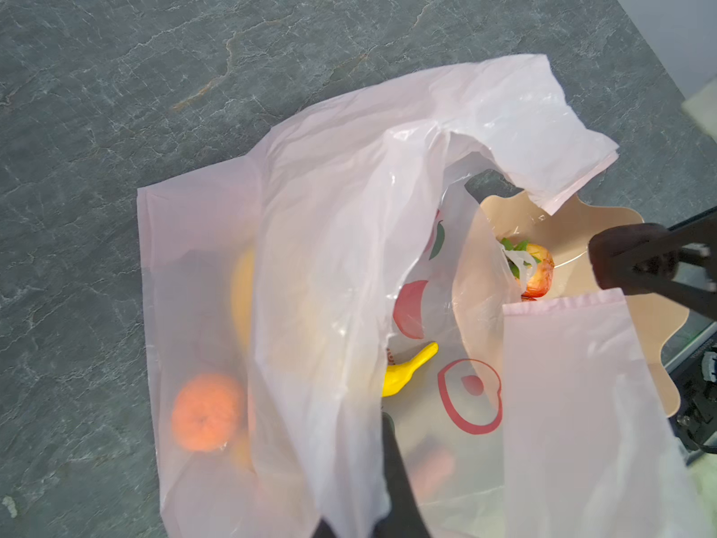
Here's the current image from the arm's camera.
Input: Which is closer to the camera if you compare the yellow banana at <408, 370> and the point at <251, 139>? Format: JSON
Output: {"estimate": "yellow banana at <408, 370>"}
